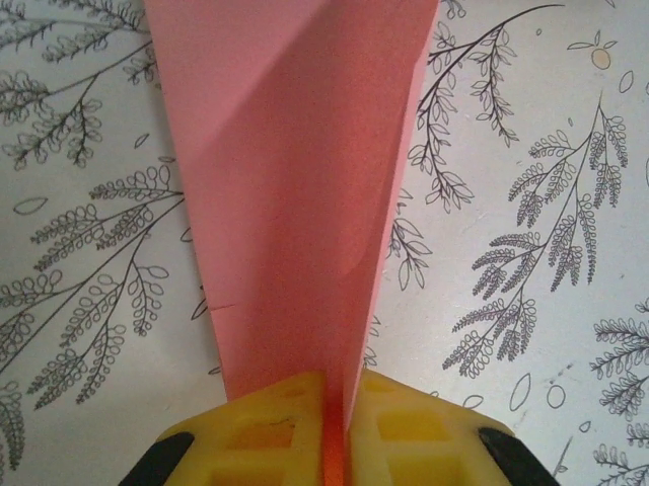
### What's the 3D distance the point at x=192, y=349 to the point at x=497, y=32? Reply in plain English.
The segment joining the point at x=192, y=349 and the point at x=497, y=32 has a length of 13.7 cm.

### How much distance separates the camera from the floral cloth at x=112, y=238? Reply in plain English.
From the viewpoint of this photo, the floral cloth at x=112, y=238 is 9.4 cm away.

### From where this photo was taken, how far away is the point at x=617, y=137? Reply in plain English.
From where the picture was taken, the point at x=617, y=137 is about 13.4 cm away.

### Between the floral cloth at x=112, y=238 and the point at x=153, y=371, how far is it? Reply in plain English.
A straight line from the point at x=153, y=371 to the floral cloth at x=112, y=238 would be 3.3 cm long.

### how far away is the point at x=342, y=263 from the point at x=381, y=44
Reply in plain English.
Taking depth into account, the point at x=381, y=44 and the point at x=342, y=263 are 6.8 cm apart.

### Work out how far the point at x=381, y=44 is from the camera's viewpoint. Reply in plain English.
In this image, the depth of the point at x=381, y=44 is roughly 11.6 cm.

